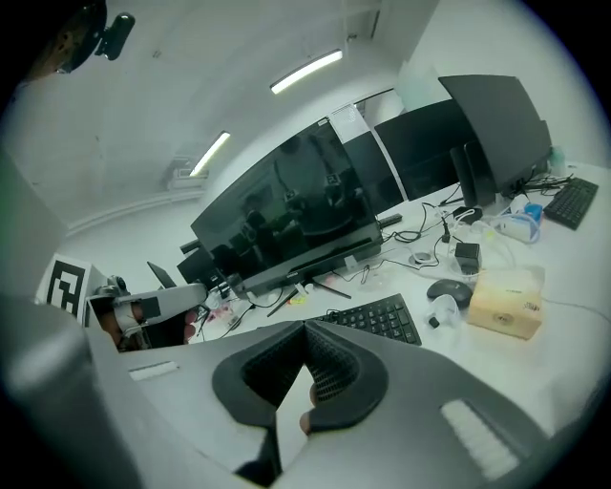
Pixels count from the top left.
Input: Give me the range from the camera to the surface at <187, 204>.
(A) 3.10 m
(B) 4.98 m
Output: A
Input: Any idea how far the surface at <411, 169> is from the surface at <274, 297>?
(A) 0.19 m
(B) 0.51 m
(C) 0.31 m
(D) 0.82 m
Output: D
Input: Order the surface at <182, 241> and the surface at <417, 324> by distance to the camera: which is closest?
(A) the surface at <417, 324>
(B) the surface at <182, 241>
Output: A
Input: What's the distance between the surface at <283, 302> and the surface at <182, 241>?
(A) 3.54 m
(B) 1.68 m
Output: A
